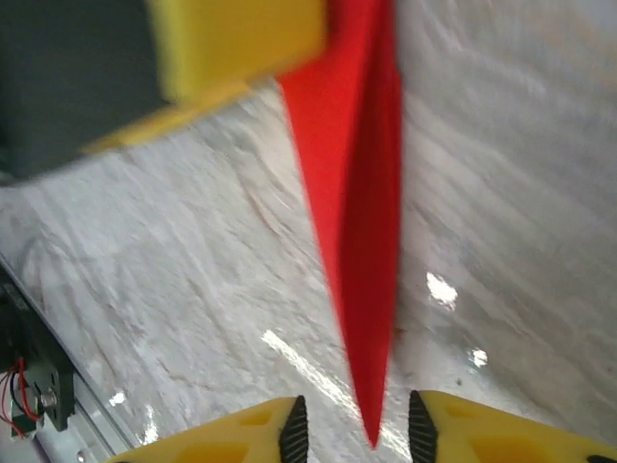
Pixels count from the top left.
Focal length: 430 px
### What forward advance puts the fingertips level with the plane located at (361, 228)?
Approx. 3.4cm.

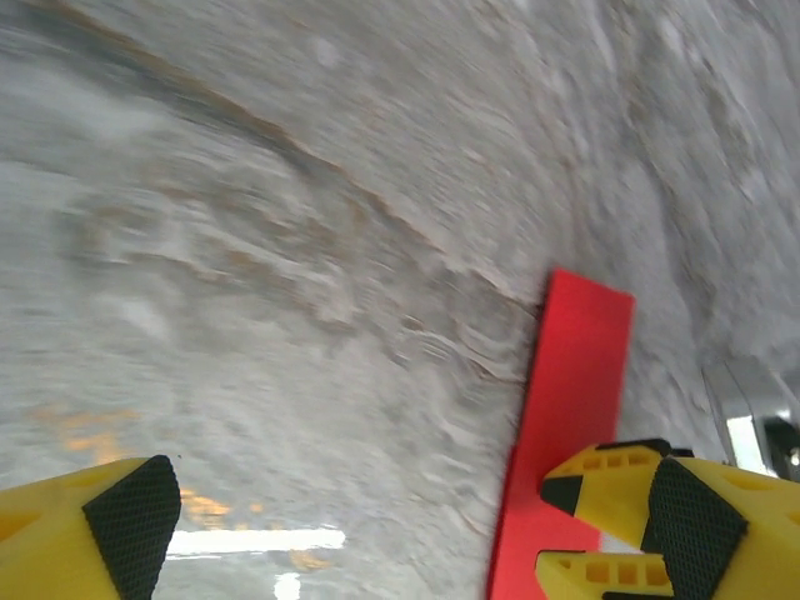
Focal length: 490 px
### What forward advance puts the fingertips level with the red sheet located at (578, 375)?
Approx. 17.0cm.

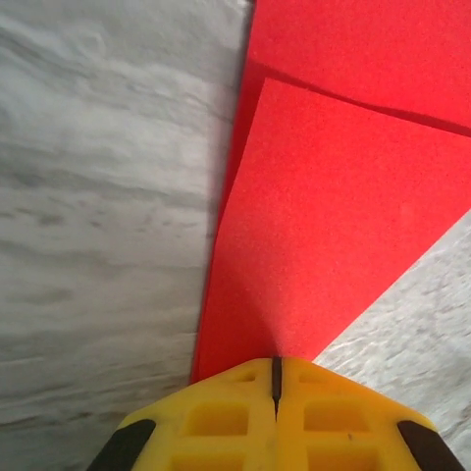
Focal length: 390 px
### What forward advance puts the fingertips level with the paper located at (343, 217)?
Approx. 1.6cm.

